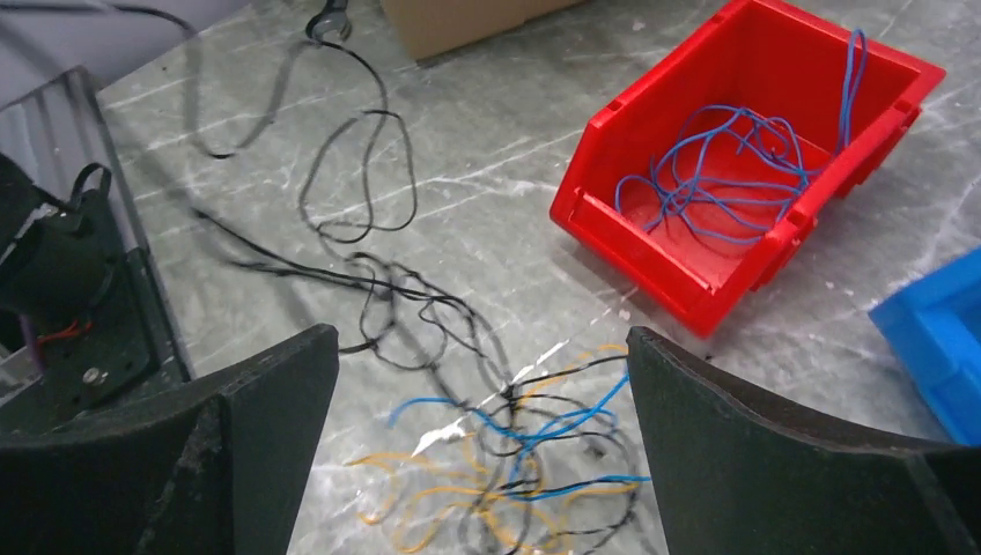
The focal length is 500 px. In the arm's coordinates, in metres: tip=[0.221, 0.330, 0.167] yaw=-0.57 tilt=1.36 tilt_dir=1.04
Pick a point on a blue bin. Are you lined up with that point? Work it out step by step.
Blue bin: pixel (928, 318)
Spot straight below the gripper: (540, 435)
Error right in the picture ≈ 0.186 m
Error up in the picture ≈ 0.036 m
Picture right, in the arm's axes = (cos(yaw), sin(yaw)) = (cos(-0.57), sin(-0.57)) = (0.842, -0.540)
Picture up, in the arm's axes = (-sin(yaw), cos(yaw)) = (0.540, 0.842)
Move = error right × picture right + error up × picture up = 0.186 × (0.842, -0.540) + 0.036 × (0.540, 0.842) = (0.176, -0.070) m
New position = tip + move = (0.221, 0.330) + (0.176, -0.070) = (0.397, 0.260) m
Length of the move = √(0.176² + (-0.070)²) = 0.189 m
Lined up (within 0.02 m)? 0.189 ≥ 0.02, so no
